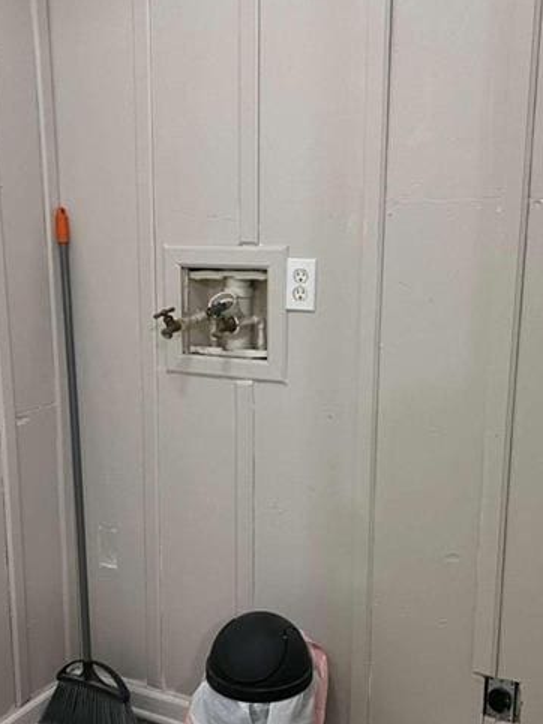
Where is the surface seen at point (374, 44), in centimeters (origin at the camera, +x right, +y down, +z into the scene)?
(21, -63, 164)

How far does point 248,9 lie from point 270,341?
0.71m

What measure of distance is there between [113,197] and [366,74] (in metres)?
0.69

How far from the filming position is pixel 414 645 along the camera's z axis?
177 cm

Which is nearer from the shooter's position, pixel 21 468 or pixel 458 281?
pixel 458 281

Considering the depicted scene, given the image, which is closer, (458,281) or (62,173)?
(458,281)

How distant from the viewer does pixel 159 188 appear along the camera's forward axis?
6.32ft

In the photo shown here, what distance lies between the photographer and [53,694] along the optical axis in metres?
2.11

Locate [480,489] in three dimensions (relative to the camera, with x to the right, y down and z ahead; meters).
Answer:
(0.44, 0.27, 1.65)

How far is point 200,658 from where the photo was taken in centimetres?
204

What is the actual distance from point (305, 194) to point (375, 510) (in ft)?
2.34

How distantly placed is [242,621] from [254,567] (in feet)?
0.67

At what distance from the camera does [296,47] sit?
1.73 meters

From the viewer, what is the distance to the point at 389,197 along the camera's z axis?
1678 millimetres

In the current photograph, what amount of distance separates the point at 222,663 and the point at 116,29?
4.80ft

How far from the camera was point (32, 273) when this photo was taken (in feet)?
6.61

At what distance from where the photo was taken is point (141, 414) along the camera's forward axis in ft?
6.65

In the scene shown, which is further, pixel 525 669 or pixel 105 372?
pixel 105 372

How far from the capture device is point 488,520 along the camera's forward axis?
1.64 m

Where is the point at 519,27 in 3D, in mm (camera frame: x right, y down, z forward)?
(457, -613, 1510)

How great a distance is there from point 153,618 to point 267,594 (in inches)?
14.4
